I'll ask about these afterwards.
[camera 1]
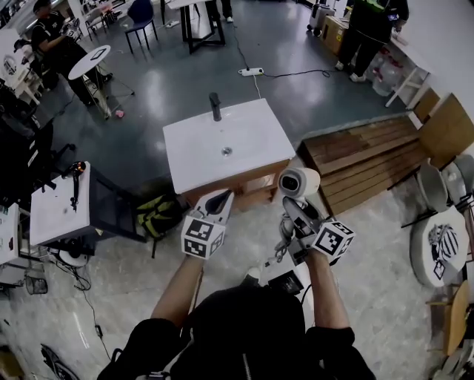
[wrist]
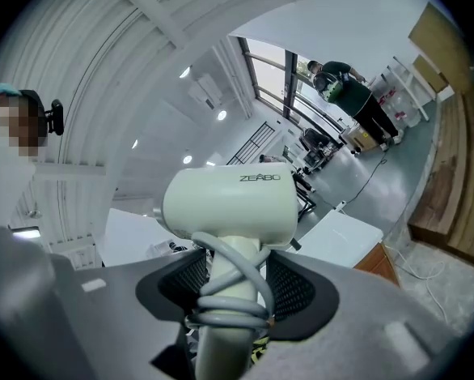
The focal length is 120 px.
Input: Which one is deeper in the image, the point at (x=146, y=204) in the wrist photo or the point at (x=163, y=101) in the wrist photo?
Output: I think the point at (x=146, y=204) in the wrist photo.
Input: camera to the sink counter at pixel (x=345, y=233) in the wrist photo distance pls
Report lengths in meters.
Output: 0.4 meters from the camera.
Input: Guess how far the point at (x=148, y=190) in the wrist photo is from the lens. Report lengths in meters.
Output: Approximately 6.0 meters.
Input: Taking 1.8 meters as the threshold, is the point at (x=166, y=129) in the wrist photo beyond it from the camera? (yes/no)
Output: Yes.
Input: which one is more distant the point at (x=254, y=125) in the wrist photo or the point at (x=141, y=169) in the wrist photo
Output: It's the point at (x=254, y=125) in the wrist photo.
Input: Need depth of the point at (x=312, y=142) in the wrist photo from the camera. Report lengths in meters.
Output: Roughly 3.9 meters from the viewpoint.
